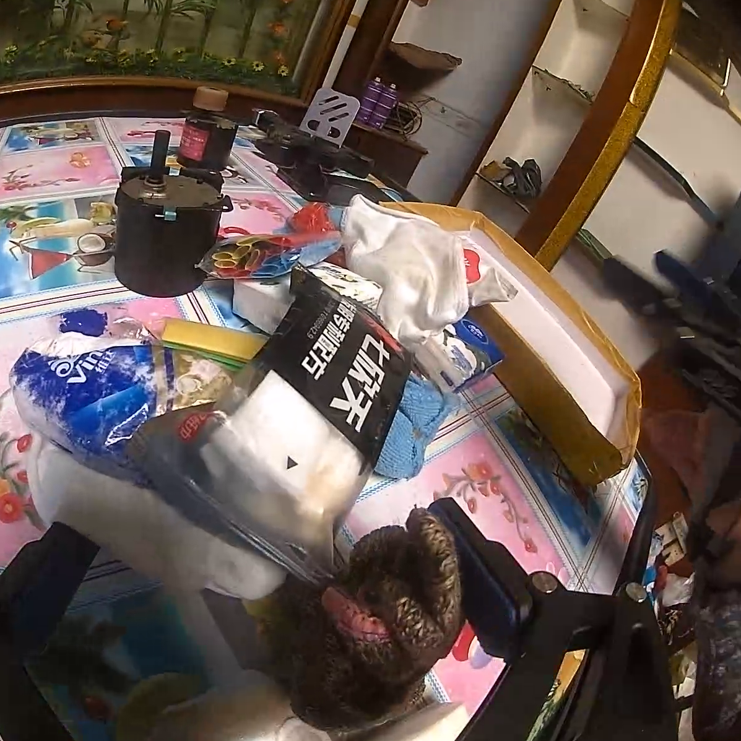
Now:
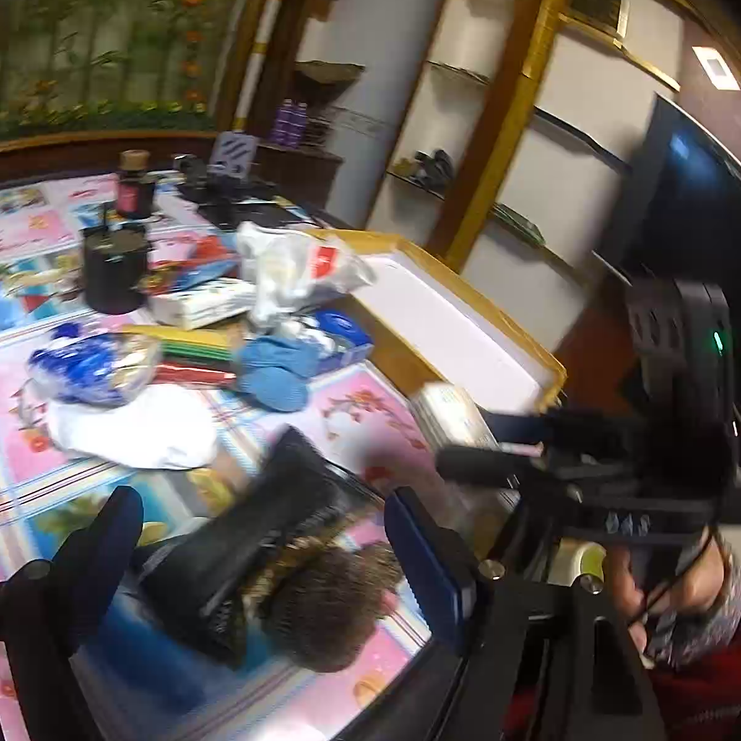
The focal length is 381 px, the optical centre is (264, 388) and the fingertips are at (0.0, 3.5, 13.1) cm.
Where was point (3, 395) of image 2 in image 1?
out of view
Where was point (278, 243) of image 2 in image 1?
[406, 232]
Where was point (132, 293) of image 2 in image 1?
[194, 273]
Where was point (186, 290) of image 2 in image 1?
[280, 280]
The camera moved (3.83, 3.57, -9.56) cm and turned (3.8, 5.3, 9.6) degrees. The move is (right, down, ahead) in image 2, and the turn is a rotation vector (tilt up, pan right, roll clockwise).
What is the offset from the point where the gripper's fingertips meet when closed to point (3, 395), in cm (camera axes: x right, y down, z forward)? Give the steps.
Match in image 1: out of view, so can't triangulate
Depth by eye ≈ 21.5 cm
Right of the camera ≈ -17.7 cm
Down from the camera ≈ 0.5 cm
From the fingertips = (right, down, depth) - fingertips = (-17.7, 0.5, 21.5) - (0.0, 3.5, 13.1) = (-17.7, -3.0, 8.4) cm
Is that point where the fingertips would close? no
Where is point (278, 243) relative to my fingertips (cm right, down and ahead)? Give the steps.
Match in image 1: (406, 232)
Lens distortion: too large to triangulate
Depth by eye ≈ 32.8 cm
Right of the camera ≈ 1.3 cm
Down from the camera ≈ -13.1 cm
From the fingertips = (right, down, depth) - fingertips = (1.3, -13.1, 32.8) - (0.0, 3.5, 13.1) = (1.3, -16.6, 19.7) cm
Is that point where the fingertips would close? no
